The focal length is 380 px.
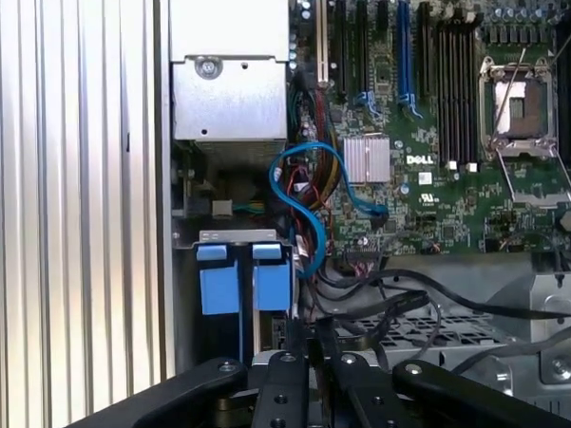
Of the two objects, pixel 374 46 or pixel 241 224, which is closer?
pixel 241 224

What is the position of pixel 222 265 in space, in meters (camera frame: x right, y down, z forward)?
(-0.036, 0.030, 0.218)

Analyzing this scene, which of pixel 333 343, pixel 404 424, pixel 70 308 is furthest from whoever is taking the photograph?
pixel 70 308

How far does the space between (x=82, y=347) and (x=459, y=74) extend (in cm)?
44.7

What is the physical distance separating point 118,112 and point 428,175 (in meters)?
0.304

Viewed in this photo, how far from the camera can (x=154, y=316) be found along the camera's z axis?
35.2 centimetres

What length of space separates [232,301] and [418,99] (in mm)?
272

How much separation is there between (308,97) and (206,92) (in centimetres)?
10.7

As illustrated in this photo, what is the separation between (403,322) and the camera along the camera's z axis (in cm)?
35.2

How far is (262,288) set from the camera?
0.216 metres

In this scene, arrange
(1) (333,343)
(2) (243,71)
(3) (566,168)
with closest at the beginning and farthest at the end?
1. (1) (333,343)
2. (2) (243,71)
3. (3) (566,168)

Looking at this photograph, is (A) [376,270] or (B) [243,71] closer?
(B) [243,71]

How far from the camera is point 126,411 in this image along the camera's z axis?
3.23 inches

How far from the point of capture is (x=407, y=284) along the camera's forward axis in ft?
1.235

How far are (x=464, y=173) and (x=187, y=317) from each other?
290 mm

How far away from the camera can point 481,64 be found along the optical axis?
0.373m

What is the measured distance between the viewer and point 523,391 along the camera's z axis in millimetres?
289

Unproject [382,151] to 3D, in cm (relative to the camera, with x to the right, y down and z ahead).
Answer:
(9.1, -5.9, 35.7)

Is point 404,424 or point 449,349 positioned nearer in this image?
point 404,424

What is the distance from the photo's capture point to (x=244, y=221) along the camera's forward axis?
0.288 metres

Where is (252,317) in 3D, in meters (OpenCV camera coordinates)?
(-0.021, 0.065, 0.233)

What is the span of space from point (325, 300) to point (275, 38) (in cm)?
24.4

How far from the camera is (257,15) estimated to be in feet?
0.685
